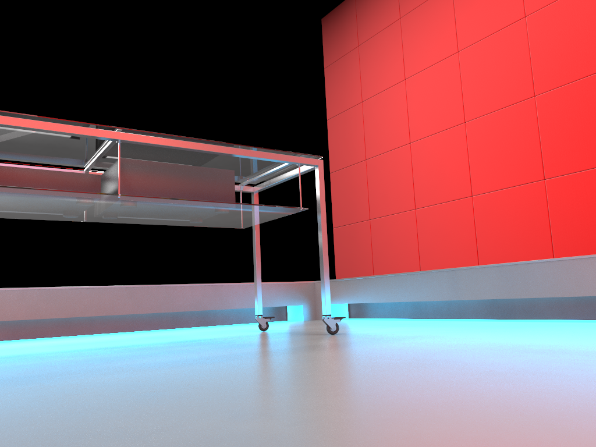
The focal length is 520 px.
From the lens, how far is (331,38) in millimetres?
4728

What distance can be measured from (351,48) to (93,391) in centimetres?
412

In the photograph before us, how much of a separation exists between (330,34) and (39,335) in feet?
11.6

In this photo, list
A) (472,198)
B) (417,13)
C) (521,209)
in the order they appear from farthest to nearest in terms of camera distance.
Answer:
(417,13) > (472,198) > (521,209)

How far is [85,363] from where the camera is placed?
1.31 meters

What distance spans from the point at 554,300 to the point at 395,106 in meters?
2.17

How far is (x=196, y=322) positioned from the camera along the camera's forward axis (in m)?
3.13

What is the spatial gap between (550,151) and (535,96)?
0.35 metres

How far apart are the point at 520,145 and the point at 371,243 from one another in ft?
4.73

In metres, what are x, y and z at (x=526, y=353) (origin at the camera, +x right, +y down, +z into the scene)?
(0.49, 0.28, 1.11)

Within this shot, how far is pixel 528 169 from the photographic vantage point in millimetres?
3031

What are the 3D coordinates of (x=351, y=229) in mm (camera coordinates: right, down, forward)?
(451, 52, 4371)

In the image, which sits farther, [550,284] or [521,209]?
[521,209]

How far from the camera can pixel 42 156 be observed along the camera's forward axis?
73.1 inches

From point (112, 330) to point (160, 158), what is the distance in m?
1.34

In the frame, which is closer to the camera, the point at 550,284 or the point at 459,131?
the point at 550,284

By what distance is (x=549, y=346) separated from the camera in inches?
48.3

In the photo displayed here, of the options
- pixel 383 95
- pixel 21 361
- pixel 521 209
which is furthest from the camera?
pixel 383 95

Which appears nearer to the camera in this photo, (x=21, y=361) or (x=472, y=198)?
(x=21, y=361)

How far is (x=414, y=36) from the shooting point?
12.6 ft

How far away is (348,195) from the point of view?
174 inches

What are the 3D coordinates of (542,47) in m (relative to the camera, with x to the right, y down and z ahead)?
(1.42, -1.02, 2.99)

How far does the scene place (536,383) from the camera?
0.75m
